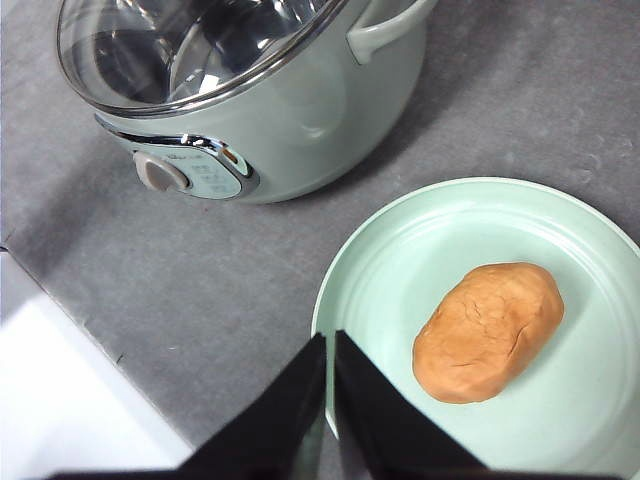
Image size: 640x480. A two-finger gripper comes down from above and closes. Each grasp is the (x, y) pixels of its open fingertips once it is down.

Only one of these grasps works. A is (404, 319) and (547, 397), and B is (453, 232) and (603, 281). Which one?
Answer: A

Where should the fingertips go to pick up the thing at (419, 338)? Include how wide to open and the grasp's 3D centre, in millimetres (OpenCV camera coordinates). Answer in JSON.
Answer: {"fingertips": [[434, 292], [547, 380]], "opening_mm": 75, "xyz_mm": [89, 53, 257]}

